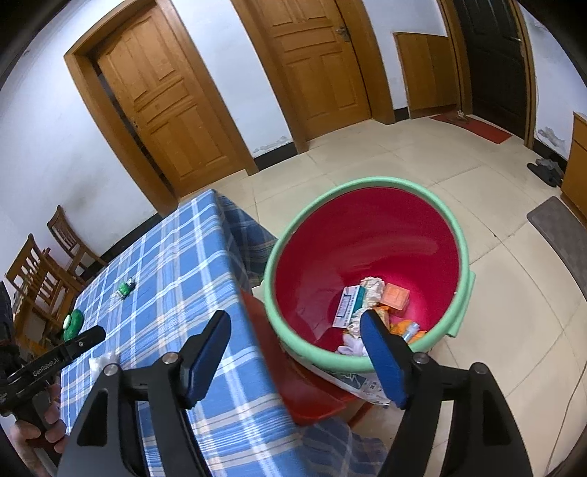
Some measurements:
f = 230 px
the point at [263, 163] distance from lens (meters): 1.74
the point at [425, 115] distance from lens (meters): 1.64
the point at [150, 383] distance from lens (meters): 0.06
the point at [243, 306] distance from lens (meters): 0.23
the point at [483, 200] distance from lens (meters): 0.83
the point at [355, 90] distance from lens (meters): 1.65
